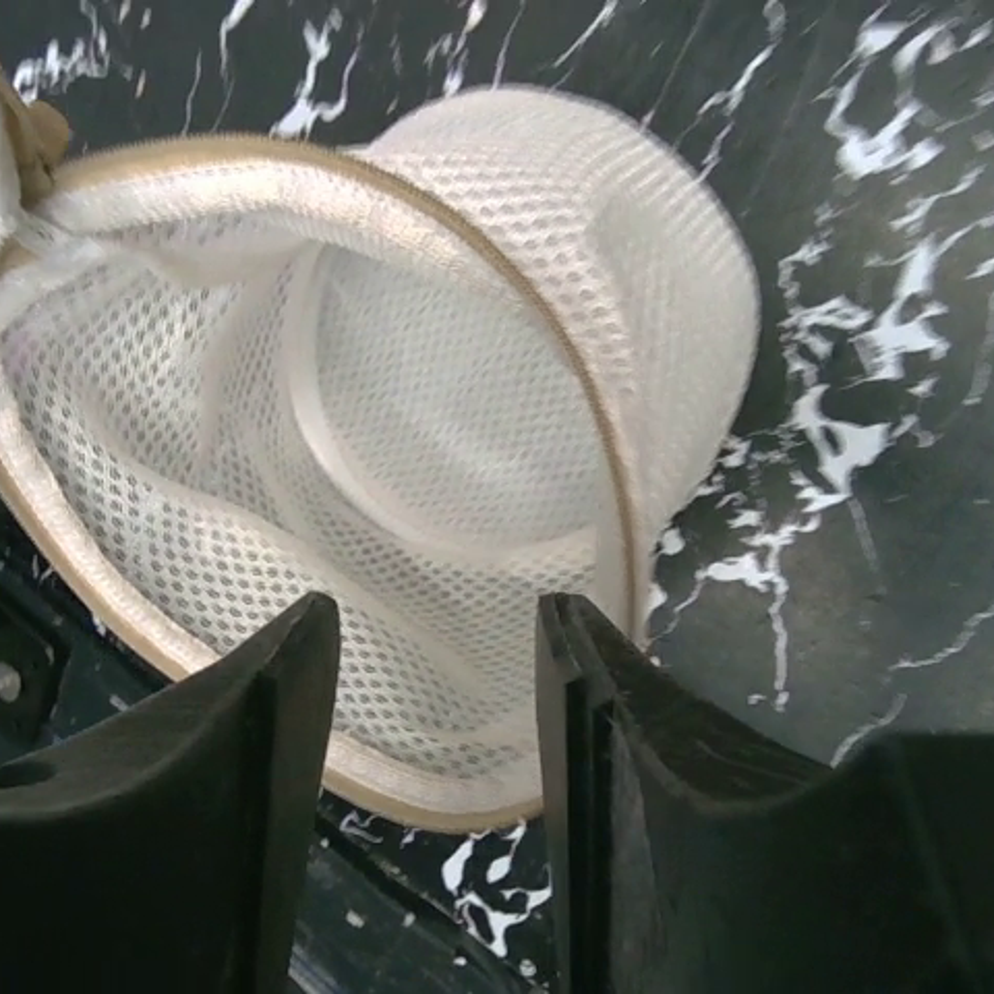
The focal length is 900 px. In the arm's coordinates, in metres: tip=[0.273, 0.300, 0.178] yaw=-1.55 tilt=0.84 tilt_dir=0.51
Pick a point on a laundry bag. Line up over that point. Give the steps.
Laundry bag: at (351, 373)
Going straight down, the gripper lands at: (678, 489)
Gap right in the image ≈ -0.093 m
Gap up in the image ≈ 0.038 m
Image right, in the arm's axes = (cos(yaw), sin(yaw)) = (cos(-1.55), sin(-1.55)) = (0.021, -1.000)
Image up, in the arm's axes = (-sin(yaw), cos(yaw)) = (1.000, 0.021)
Move = gap right * image right + gap up * image up = -0.093 * (0.021, -1.000) + 0.038 * (1.000, 0.021) = (0.036, 0.094) m
Goal = tip + move = (0.273, 0.300) + (0.036, 0.094) = (0.309, 0.394) m
Distance to move = sqrt(0.036^2 + 0.094^2) = 0.101 m
Lined up before the move (within 0.02 m)? 0.101 >= 0.02, so no
